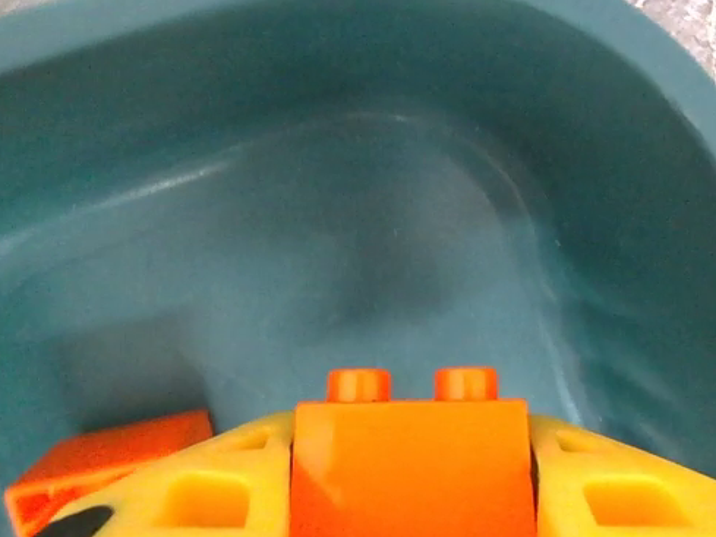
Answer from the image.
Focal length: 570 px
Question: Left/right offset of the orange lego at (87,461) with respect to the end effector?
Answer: Left: 0.065 metres

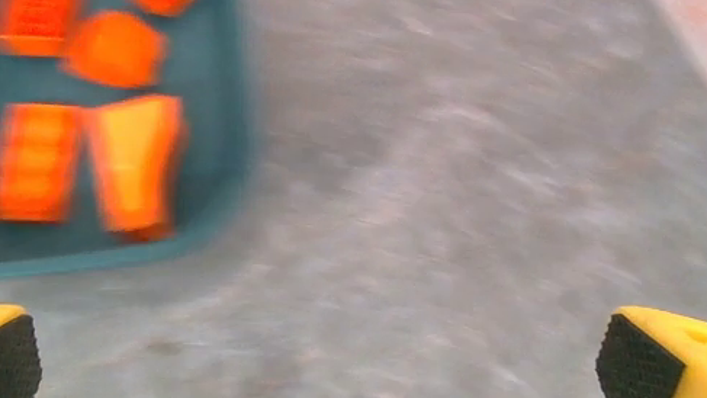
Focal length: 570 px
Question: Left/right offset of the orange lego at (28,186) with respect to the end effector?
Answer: Left: 0.146 metres

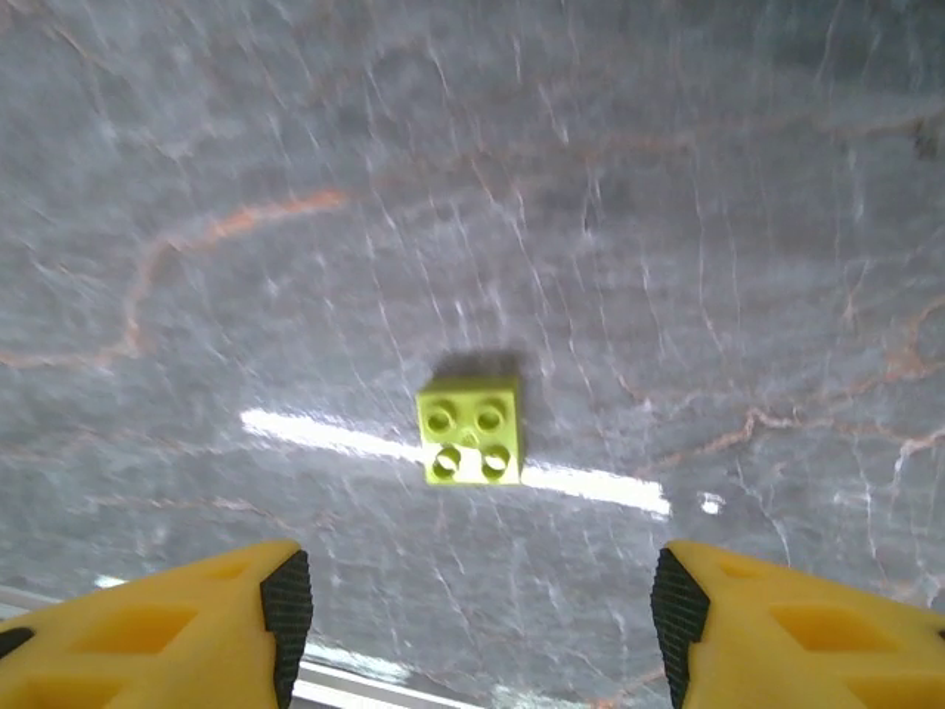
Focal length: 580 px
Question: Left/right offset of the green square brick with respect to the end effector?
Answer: Left: 0.003 metres

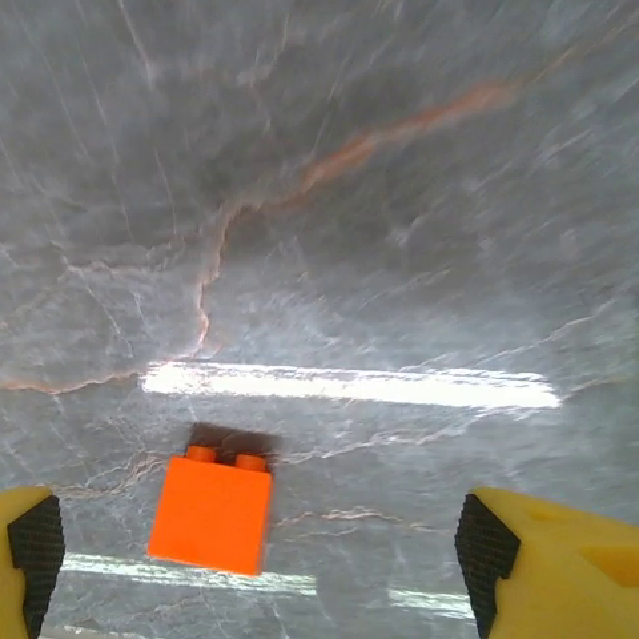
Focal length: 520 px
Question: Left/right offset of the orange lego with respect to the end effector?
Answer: Left: 0.013 metres

